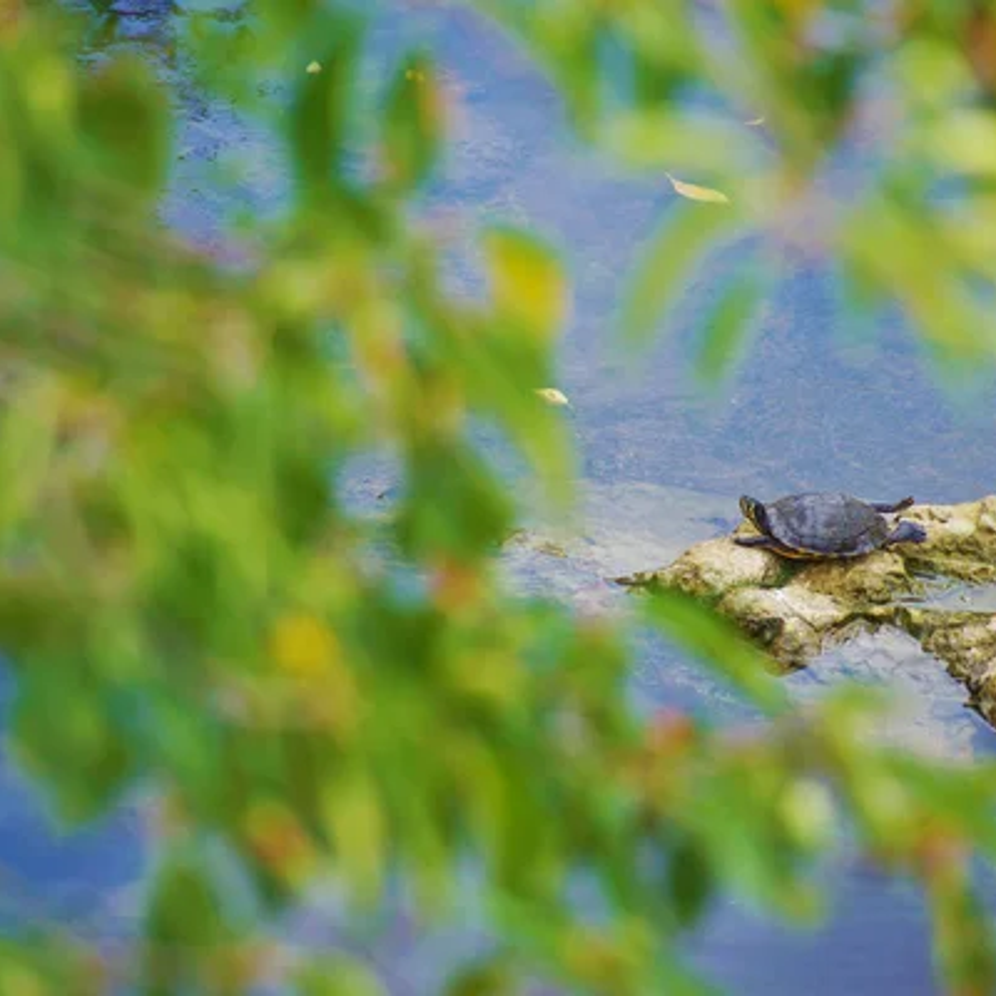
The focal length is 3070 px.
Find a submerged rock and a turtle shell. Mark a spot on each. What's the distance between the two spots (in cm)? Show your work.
Submerged rock: pixel (979, 636), depth ≈ 414.0 cm
Turtle shell: pixel (825, 526), depth ≈ 424.6 cm
Offset across the image ≈ 24.7 cm
Depth offset = 424.6 − 414.0 = 10.6 cm
Straight-line distance = √(offset across the image² + depth offset²) = √(24.7² + 10.6²) = 26.9 cm
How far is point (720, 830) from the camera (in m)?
1.236
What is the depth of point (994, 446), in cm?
495.5
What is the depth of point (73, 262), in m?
1.190
